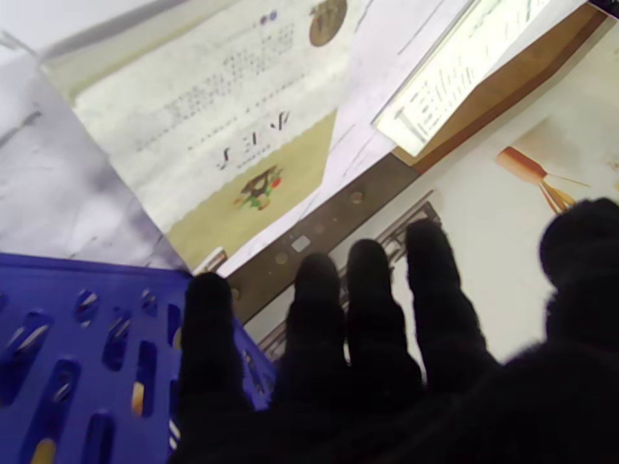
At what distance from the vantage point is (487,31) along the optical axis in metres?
0.337

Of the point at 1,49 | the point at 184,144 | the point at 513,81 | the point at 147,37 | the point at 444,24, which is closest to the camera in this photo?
the point at 1,49

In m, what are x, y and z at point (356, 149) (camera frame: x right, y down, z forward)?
(0.046, -0.081, 0.343)

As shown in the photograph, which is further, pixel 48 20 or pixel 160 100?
pixel 160 100

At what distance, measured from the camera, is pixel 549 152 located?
0.578 metres

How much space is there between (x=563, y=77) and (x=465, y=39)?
517mm

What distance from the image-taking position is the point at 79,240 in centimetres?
17.7

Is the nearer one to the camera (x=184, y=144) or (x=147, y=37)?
(x=147, y=37)

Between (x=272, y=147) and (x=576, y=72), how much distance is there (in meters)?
0.758

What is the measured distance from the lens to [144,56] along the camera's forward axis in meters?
0.127

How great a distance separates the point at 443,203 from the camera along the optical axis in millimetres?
528

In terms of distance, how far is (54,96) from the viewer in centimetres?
11.7

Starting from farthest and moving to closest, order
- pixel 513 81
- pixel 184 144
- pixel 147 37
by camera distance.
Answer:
pixel 513 81 > pixel 184 144 > pixel 147 37

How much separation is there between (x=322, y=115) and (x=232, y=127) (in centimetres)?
8.1

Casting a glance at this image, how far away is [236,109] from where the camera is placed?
0.183 metres

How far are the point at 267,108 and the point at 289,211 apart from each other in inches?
6.09

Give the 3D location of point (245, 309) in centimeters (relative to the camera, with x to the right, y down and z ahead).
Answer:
(-8.8, 10.8, 49.3)

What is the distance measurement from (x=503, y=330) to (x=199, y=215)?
423mm

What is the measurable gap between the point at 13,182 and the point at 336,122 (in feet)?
0.662

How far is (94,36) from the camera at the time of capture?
0.112 meters

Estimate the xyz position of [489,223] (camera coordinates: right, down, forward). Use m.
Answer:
(0.271, -0.012, 0.514)

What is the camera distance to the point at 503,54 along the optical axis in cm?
43.8

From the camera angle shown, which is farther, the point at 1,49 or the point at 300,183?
the point at 300,183
